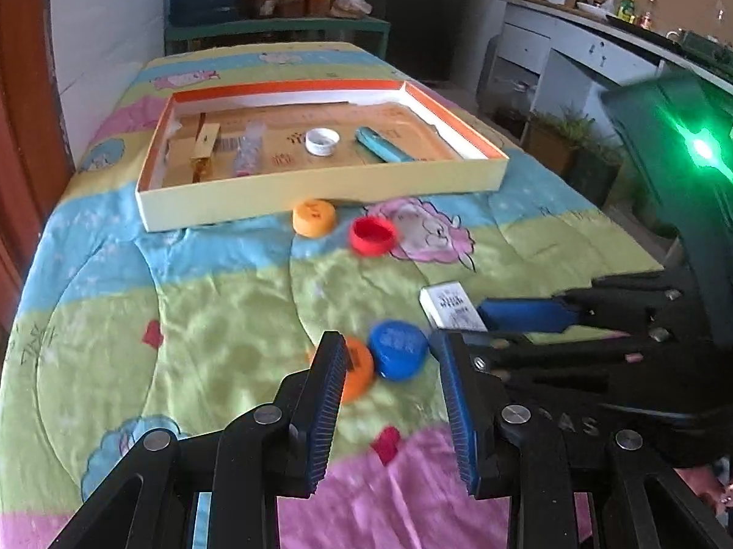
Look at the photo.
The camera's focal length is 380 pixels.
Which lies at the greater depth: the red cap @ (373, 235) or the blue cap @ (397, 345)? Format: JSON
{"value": "red cap"}
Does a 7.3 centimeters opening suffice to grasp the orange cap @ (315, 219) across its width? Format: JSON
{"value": true}
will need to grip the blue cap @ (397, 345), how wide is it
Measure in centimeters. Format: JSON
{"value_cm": 2.8}
